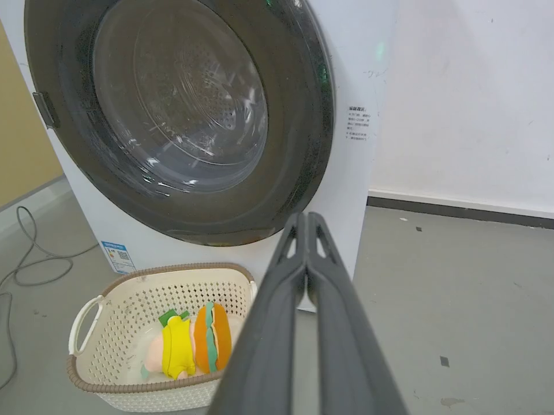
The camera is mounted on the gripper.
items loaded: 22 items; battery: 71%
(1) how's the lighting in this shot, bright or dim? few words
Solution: Bright, fairly even indoor light
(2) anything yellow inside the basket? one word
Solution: Yes
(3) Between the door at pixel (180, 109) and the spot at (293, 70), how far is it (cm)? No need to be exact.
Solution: 26
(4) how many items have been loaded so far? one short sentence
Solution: 22 items have been loaded so far.
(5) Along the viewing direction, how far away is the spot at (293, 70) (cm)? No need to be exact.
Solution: 33
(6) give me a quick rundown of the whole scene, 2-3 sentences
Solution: A white front-loading washing machine with a big round dark-rimmed door stands on a grey floor by a white wall. In front of it is a cream basket with brown trim holding a few soft colourful items. The gripper's grey jaws come up from the bottom of the frame, and a grey cable lies on the floor at left.
